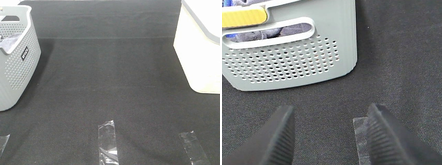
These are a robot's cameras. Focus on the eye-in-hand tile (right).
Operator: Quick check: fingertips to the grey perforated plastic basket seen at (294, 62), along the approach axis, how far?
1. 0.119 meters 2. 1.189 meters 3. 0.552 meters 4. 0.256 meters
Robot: 4.
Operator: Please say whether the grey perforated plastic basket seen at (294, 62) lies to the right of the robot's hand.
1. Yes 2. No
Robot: 2.
